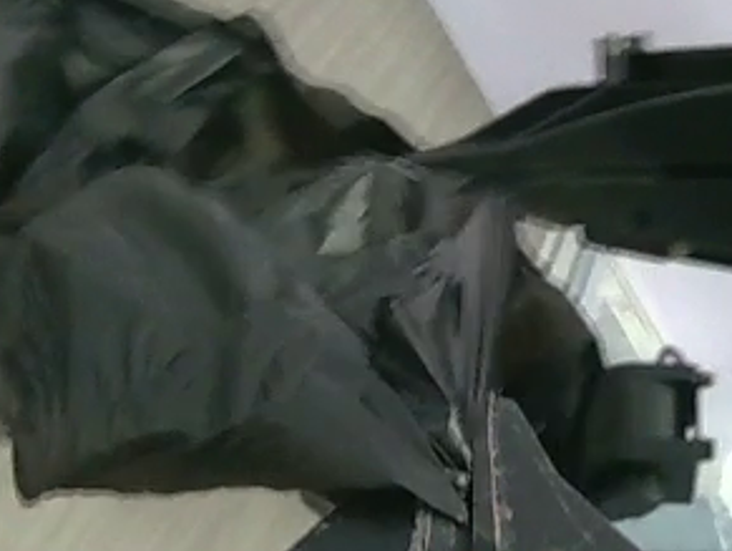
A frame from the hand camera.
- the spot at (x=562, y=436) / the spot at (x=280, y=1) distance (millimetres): 321
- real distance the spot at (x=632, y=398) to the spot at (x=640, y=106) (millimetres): 319
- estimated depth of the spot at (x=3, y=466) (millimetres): 402
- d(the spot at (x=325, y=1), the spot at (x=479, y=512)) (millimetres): 594
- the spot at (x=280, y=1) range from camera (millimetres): 613
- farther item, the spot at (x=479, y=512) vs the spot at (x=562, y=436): spot at (x=562, y=436)
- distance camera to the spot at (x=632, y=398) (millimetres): 575
